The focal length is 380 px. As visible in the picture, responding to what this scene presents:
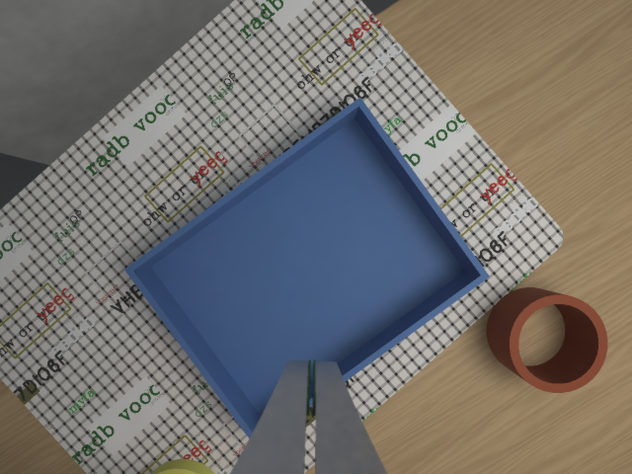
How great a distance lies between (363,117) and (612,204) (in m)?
0.287

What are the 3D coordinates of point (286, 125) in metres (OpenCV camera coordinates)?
(-0.031, -0.118, 0.403)

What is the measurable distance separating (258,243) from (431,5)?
1.025 feet

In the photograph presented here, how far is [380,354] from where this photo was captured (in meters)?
0.364

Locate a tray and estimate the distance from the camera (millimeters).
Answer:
(307, 265), 402 millimeters

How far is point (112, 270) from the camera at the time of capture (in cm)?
40.4

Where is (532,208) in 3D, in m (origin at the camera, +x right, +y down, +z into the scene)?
(0.231, -0.030, 0.405)

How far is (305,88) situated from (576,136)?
29.4 centimetres

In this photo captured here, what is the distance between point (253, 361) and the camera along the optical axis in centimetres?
40.3

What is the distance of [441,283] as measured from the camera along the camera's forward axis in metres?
0.403

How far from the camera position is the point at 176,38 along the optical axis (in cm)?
76.8

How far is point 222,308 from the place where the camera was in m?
0.402

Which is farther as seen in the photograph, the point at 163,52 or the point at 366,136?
the point at 163,52

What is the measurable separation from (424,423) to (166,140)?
0.410 meters

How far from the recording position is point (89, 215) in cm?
40.3

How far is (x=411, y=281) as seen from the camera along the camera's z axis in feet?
1.322

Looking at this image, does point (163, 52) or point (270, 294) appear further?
point (163, 52)
